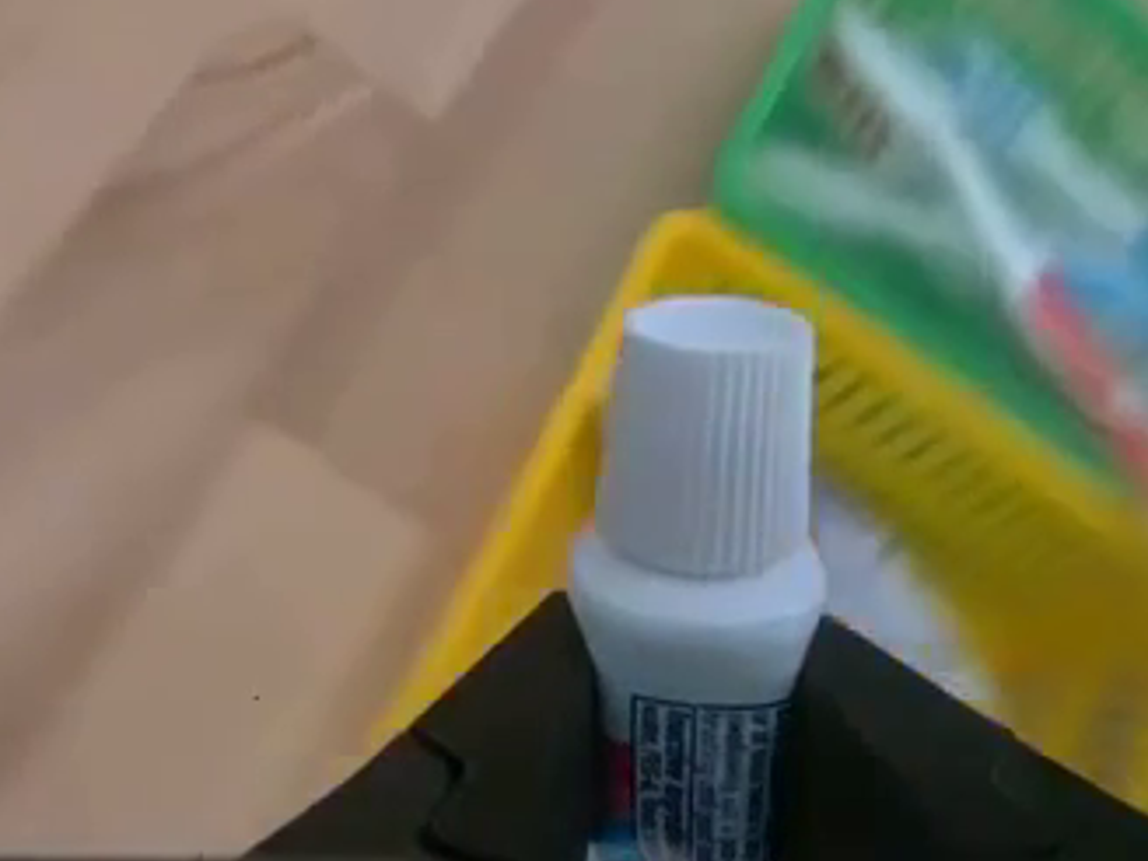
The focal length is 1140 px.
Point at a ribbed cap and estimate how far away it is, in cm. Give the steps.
Pixel: (708, 453)
Edges: (605, 434), (808, 440)
Apparent size = √((808 - 605)² + (440 - 434)²) = 203 px
True size ≈ 1.6 cm
Depth = focal length × true size / apparent size = 1140 × 1.6 / 203 = 9.0 cm
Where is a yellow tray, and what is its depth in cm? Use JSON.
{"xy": [1104, 649], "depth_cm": 25.7}
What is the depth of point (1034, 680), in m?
0.27
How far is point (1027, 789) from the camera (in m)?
0.07
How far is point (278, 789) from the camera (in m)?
0.22
